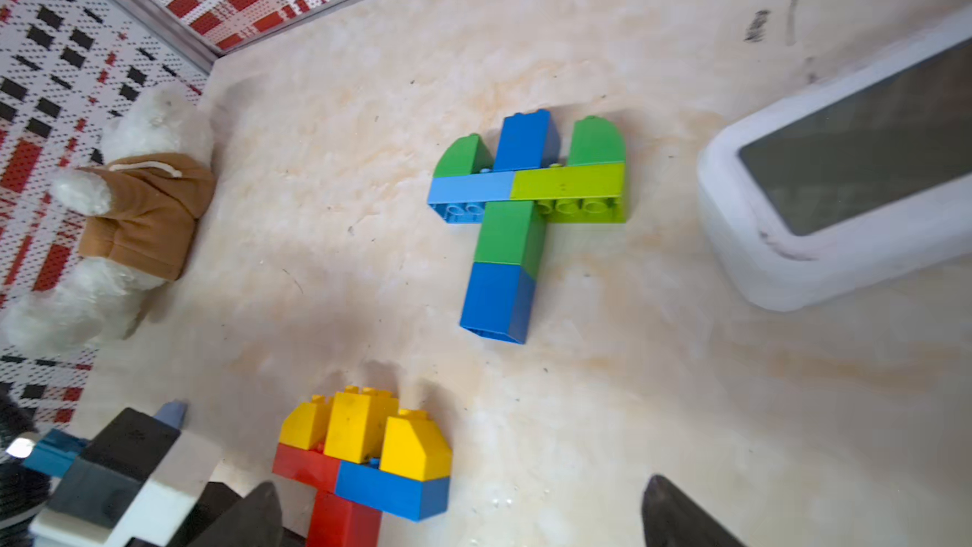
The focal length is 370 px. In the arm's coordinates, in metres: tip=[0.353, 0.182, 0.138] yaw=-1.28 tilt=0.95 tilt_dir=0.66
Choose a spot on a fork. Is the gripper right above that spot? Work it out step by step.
Fork: at (362, 468)
Going straight down, the gripper lands at: (562, 483)
Gap right in the image ≈ -0.113 m
Gap up in the image ≈ 0.006 m
Image right, in the arm's axes = (cos(yaw), sin(yaw)) = (cos(-1.28), sin(-1.28)) = (0.287, -0.958)
Image up, in the arm's axes = (-sin(yaw), cos(yaw)) = (0.958, 0.287)
Move = gap right · image right + gap up · image up = -0.113 · (0.287, -0.958) + 0.006 · (0.958, 0.287) = (-0.027, 0.110) m
Target = tip + move = (0.353, 0.182) + (-0.027, 0.110) = (0.326, 0.292) m
Distance to move = √((-0.027)² + 0.110²) = 0.113 m
Lined up (within 0.02 m)? 0.113 ≥ 0.02, so no
